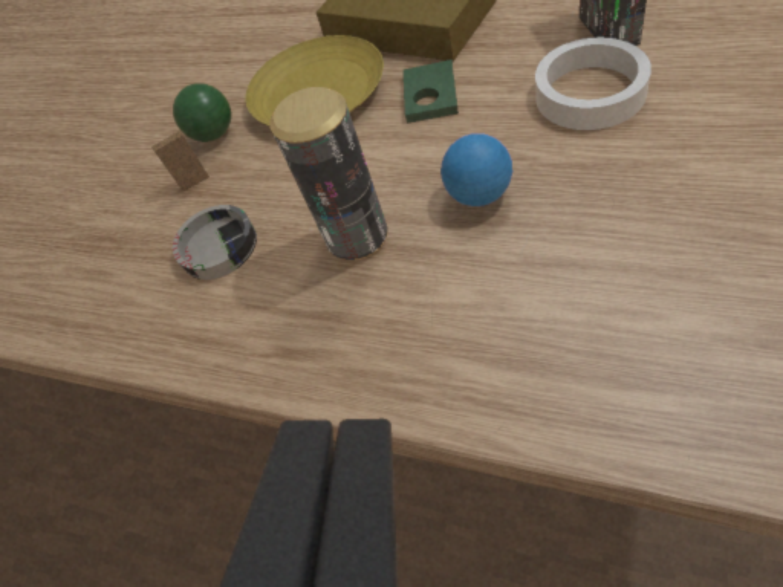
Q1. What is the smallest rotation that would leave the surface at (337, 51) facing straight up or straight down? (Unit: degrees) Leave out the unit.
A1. 36

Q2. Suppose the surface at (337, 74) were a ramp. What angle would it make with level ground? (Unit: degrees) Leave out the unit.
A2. 0

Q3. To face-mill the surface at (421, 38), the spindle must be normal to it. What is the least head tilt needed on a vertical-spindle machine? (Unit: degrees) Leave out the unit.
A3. 90

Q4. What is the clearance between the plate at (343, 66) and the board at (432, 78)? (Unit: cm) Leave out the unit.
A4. 2.0

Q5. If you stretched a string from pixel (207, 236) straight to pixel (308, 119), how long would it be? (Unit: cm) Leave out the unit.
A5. 19.7

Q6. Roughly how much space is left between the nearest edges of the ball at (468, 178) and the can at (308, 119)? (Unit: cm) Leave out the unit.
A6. 5.3

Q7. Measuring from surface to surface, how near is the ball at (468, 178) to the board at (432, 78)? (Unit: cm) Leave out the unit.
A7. 8.1

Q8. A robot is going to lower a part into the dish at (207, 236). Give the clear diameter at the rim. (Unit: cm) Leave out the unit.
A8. 6.2

